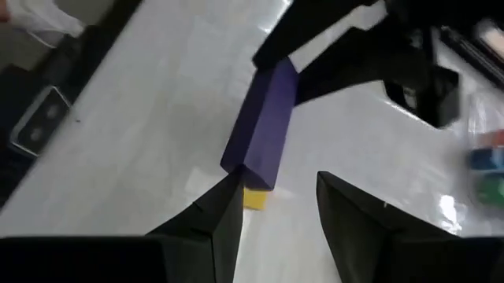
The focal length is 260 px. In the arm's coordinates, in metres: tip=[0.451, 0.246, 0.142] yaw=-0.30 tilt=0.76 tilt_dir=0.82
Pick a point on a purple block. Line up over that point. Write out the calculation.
Purple block: pixel (264, 129)
Where the gripper would land: (266, 189)
Error right in the image ~ -0.003 m
Error up in the image ~ 0.027 m
Image right, in the arm's axes = (cos(yaw), sin(yaw)) = (cos(-0.30), sin(-0.30)) = (0.955, -0.296)
Image up, in the arm's axes = (-sin(yaw), cos(yaw)) = (0.296, 0.955)
Move = error right * image right + error up * image up = -0.003 * (0.955, -0.296) + 0.027 * (0.296, 0.955) = (0.005, 0.027) m
Goal = tip + move = (0.451, 0.246) + (0.005, 0.027) = (0.456, 0.273) m
Length of the move = sqrt(0.005**2 + 0.027**2) = 0.027 m
Lined up before the move (within 0.02 m)? 0.027 >= 0.02, so no
